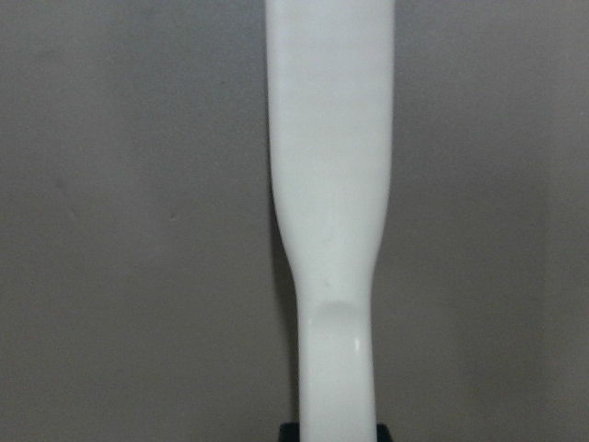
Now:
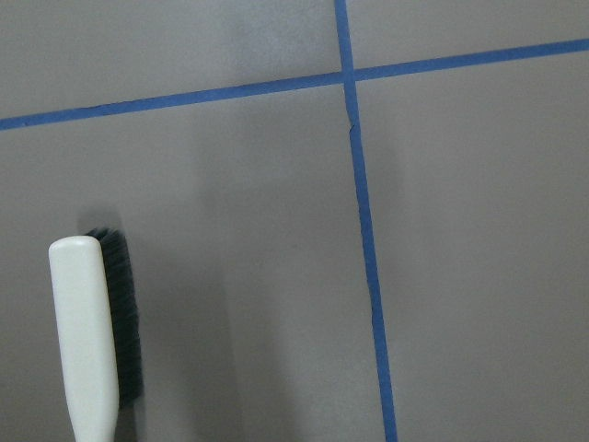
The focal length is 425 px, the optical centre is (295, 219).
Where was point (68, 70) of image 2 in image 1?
out of view
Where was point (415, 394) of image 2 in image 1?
out of view
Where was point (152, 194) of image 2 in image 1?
out of view
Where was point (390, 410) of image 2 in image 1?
out of view
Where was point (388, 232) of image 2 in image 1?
out of view
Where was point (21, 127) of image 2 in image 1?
out of view
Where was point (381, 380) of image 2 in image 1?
out of view
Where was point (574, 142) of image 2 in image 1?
out of view
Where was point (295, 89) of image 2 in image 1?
out of view
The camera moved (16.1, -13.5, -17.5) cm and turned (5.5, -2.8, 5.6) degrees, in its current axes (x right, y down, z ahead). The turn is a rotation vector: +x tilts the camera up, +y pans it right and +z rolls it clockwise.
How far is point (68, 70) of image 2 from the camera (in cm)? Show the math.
Same point in image 1: out of view, so can't triangulate
Depth ≈ 37.1 cm
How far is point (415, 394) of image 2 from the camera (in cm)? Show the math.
Same point in image 1: out of view, so can't triangulate
Depth ≈ 35.6 cm
